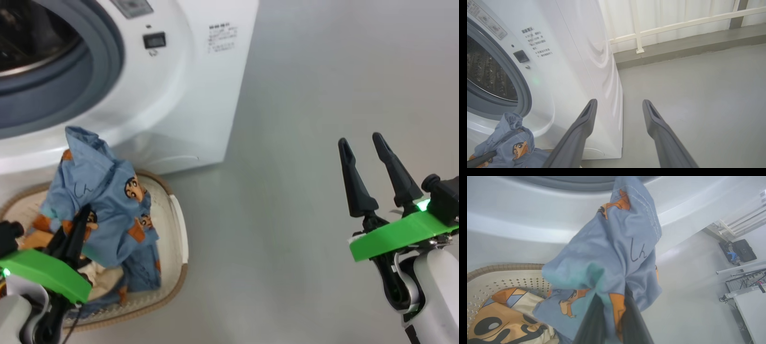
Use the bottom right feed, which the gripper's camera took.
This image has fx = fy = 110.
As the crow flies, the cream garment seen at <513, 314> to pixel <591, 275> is 27.6 centimetres.
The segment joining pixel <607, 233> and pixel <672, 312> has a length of 65.4 centimetres.
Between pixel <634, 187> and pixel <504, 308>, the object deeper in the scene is pixel <504, 308>.
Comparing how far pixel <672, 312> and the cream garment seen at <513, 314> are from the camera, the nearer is the cream garment seen at <513, 314>.
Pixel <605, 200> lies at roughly 15.4 centimetres from the camera.
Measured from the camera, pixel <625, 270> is 8.9 centimetres away.
